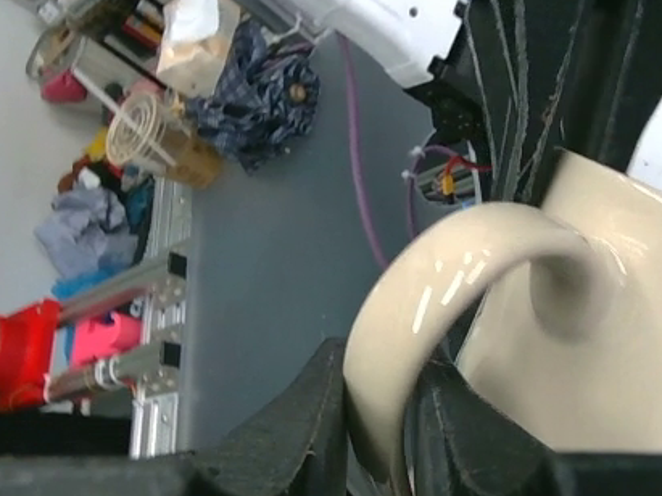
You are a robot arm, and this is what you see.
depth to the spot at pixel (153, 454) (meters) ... 0.777
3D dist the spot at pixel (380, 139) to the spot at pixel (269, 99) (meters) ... 0.150
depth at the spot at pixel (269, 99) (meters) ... 0.762
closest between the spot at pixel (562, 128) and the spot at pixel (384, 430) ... spot at pixel (384, 430)
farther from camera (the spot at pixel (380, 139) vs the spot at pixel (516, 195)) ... spot at pixel (380, 139)
